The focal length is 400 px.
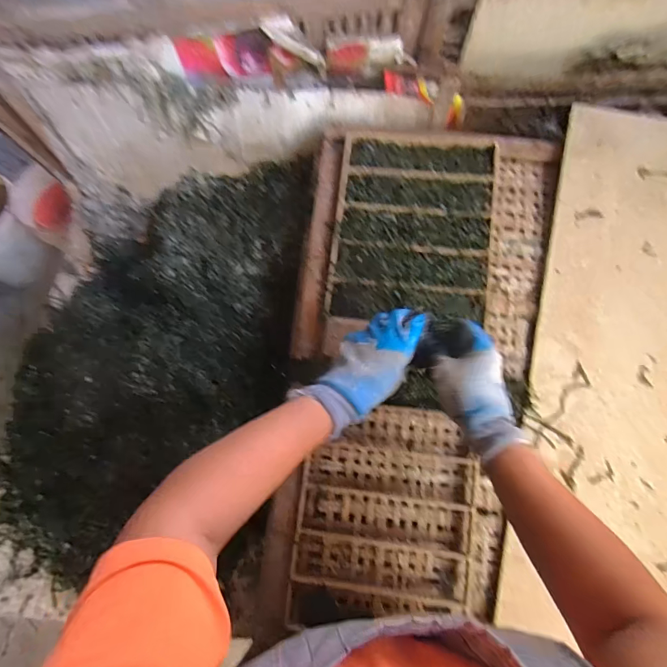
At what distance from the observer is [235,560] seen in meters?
0.59

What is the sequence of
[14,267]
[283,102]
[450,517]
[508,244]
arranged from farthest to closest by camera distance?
[14,267]
[283,102]
[508,244]
[450,517]

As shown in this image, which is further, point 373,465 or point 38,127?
point 38,127

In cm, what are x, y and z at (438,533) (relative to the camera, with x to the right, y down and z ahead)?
(14.3, 27.4, 53.9)

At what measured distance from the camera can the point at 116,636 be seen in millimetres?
194

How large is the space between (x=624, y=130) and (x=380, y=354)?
1.748 feet

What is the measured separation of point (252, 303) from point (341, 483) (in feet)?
1.10

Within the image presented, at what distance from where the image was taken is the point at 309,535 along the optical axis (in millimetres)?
544

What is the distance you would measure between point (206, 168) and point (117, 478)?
598mm

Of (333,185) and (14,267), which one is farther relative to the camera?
(14,267)

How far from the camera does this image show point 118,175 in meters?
0.86

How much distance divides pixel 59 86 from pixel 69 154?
135mm

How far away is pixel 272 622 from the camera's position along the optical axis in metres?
0.52

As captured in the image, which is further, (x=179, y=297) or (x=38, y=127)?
(x=38, y=127)

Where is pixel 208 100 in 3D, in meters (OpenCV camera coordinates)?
(-0.210, -0.387, 0.697)

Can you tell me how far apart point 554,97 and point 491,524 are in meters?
0.69

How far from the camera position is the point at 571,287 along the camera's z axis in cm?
59.4

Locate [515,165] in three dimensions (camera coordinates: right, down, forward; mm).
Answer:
(287, -261, 657)

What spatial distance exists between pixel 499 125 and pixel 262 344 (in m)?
0.61

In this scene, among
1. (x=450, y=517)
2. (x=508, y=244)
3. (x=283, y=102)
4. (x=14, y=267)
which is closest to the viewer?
(x=450, y=517)

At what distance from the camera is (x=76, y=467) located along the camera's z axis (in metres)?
0.55

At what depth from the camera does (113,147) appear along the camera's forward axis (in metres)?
0.80

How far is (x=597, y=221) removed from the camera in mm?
614
